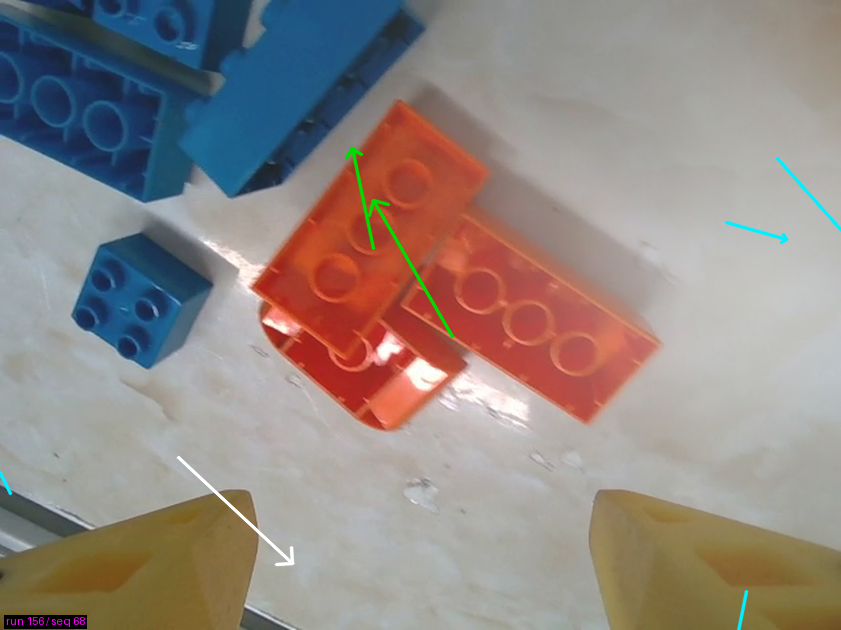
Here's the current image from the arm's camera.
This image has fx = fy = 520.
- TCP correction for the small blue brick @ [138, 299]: 8.8 cm left and 0.9 cm up
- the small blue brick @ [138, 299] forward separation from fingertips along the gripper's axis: 7.8 cm
